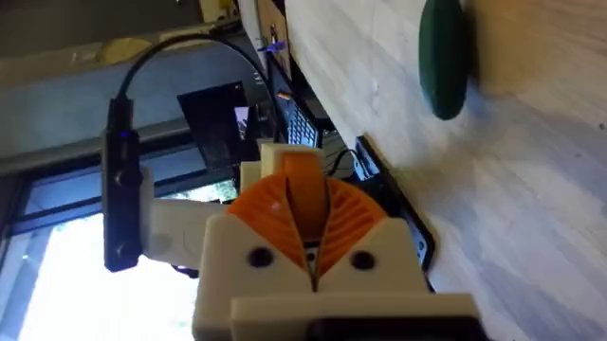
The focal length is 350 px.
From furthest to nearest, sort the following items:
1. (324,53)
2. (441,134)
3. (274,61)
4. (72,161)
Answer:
1. (72,161)
2. (274,61)
3. (324,53)
4. (441,134)

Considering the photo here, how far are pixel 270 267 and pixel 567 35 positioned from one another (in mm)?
188

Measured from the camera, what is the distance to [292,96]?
84.5cm

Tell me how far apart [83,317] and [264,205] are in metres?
2.736

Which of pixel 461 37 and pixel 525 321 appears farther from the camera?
pixel 525 321

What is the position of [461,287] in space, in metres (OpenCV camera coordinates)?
(0.153, 0.121, 0.344)

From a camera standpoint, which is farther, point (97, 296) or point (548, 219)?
point (97, 296)

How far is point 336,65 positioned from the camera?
0.540 metres

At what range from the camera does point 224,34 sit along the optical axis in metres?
3.095

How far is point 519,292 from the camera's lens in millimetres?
263

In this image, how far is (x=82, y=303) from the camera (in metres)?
2.320

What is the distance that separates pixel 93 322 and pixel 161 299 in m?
0.426

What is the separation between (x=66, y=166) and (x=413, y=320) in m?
3.273

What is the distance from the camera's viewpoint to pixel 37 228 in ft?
8.351

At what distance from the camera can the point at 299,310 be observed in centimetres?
10.8

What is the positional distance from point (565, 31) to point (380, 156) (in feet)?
0.945

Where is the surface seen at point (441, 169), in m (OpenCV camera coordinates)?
(0.125, 0.003, 0.325)

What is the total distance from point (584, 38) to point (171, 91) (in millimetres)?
3037

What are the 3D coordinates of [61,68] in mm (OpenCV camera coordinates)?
(-1715, -675, 2413)

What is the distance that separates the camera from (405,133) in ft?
1.235

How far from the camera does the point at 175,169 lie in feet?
9.777

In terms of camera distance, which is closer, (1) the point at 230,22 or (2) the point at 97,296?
(2) the point at 97,296

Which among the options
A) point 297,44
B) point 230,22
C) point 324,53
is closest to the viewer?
point 324,53
